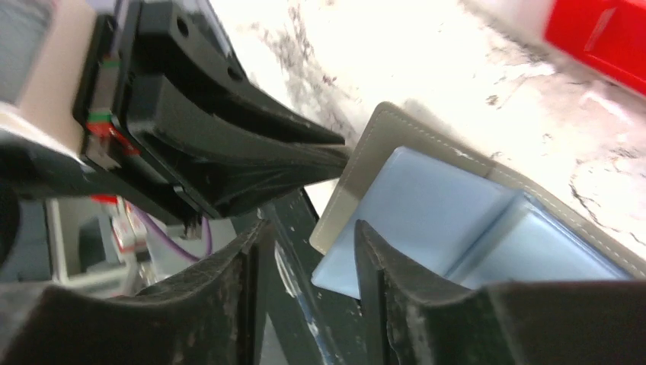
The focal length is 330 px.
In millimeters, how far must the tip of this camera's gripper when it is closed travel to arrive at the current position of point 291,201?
137

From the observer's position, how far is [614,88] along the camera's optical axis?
0.397ft

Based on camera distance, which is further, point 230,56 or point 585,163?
point 230,56

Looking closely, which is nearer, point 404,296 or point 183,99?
point 404,296

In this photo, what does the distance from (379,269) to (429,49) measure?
135 millimetres

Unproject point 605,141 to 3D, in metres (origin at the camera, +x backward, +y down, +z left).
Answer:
(-0.125, -0.016, -0.107)

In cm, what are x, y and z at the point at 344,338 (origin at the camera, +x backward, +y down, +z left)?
(-25.0, 11.7, -1.5)

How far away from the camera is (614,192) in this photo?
0.12 metres

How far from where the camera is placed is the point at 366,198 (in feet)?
0.53

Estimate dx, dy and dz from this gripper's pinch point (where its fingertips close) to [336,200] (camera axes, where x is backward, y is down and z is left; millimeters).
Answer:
(-36, -10, -12)

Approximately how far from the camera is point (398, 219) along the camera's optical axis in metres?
0.16

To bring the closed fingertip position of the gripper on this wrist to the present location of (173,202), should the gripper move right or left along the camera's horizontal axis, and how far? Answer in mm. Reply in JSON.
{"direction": "left", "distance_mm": 71}

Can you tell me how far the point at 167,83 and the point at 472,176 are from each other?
0.12 m

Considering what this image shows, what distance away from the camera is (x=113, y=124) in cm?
10.8

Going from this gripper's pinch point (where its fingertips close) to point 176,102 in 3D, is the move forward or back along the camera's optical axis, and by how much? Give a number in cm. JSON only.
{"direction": "back", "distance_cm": 3.1}

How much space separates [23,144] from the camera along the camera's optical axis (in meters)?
0.13

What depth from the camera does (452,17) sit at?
0.16 meters

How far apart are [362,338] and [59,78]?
0.23m

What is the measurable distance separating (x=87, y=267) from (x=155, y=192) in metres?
2.08

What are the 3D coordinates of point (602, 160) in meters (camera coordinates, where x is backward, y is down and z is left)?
(-0.126, -0.009, -0.107)

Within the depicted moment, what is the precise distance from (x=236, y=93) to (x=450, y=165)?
4.06 inches

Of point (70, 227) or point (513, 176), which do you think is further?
point (70, 227)

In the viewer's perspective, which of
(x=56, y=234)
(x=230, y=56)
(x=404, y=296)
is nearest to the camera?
(x=404, y=296)

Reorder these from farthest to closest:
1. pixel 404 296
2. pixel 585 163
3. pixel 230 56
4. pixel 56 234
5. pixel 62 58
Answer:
1. pixel 56 234
2. pixel 230 56
3. pixel 585 163
4. pixel 62 58
5. pixel 404 296

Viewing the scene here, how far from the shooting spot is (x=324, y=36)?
233 mm

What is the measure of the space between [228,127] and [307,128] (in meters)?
0.05

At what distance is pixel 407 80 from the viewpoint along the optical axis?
187 mm
